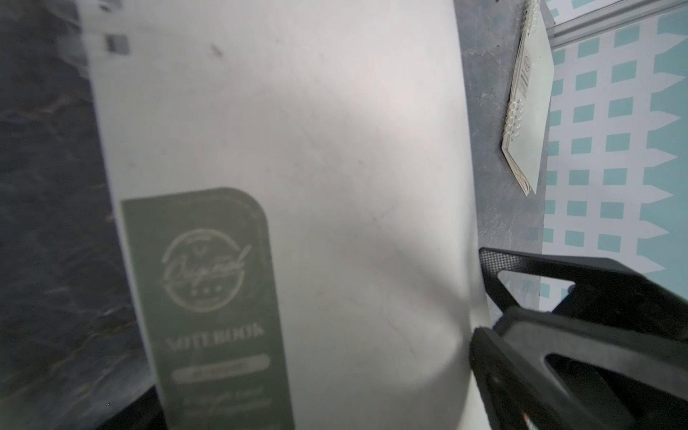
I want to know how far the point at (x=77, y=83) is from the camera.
About 0.065m
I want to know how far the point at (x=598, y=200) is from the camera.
About 0.479m
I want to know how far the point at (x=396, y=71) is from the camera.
About 0.079m
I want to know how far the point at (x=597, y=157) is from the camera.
About 0.477m
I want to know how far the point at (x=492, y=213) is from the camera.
About 0.287m
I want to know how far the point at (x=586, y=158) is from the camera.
About 0.490m
